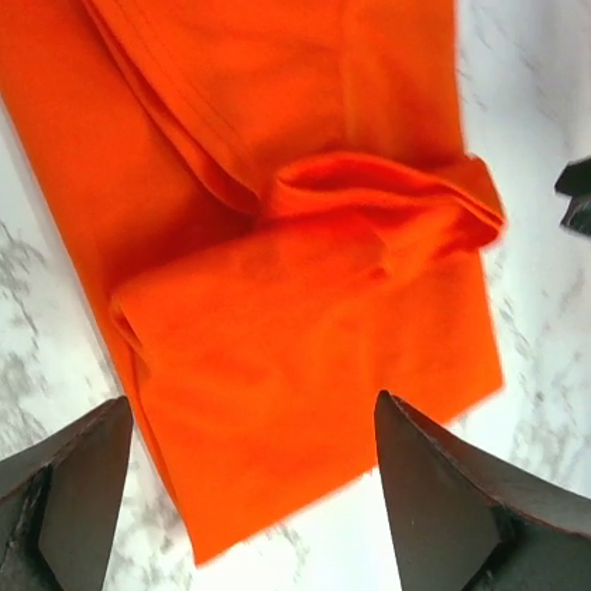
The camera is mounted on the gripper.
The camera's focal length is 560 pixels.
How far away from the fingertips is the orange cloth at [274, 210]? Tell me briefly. 100 mm from the fingertips.
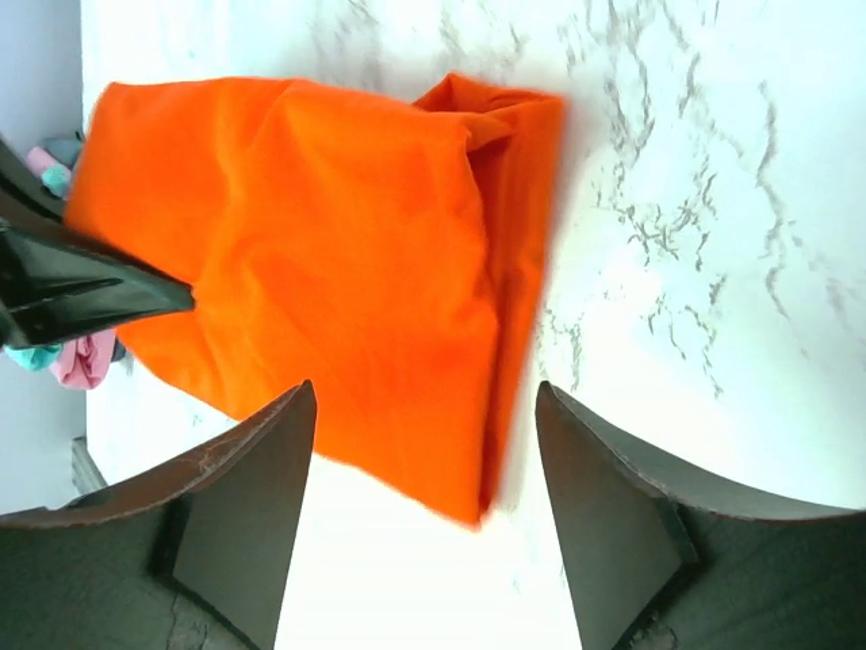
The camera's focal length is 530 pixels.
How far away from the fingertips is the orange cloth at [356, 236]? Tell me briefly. 95 mm from the fingertips.
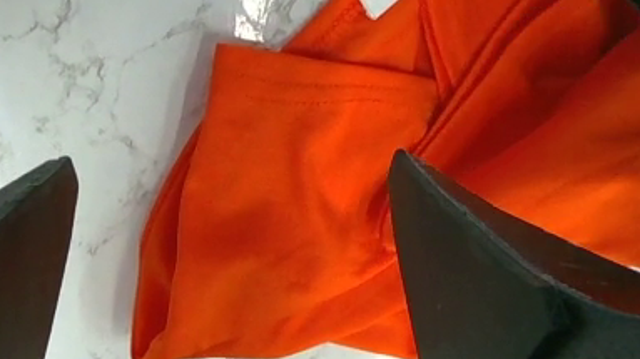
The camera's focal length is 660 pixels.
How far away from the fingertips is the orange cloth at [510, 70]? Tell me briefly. 182 mm from the fingertips.
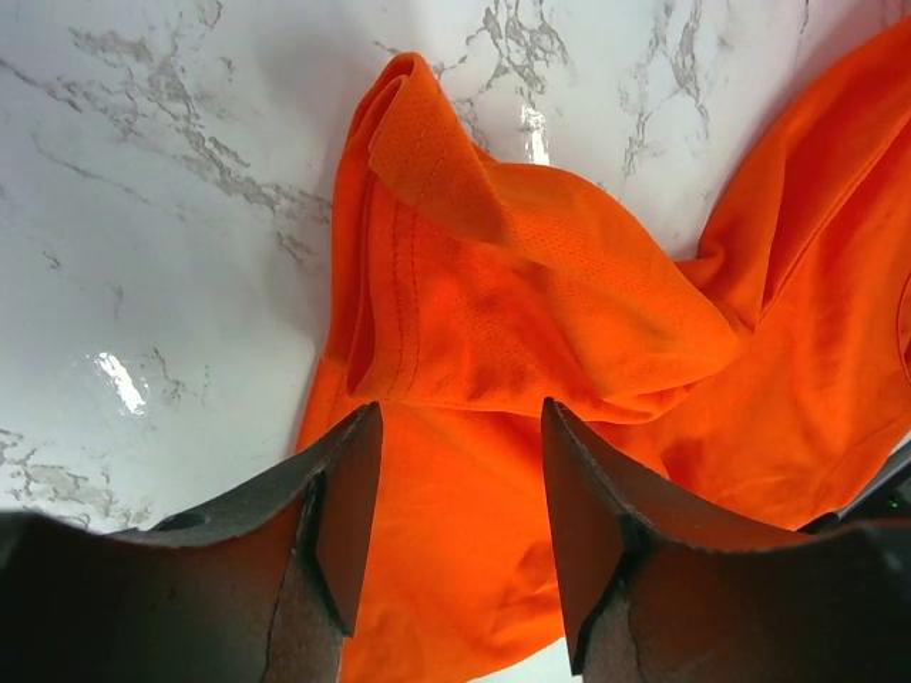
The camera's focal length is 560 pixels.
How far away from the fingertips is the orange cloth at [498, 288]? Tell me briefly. 57 mm from the fingertips.
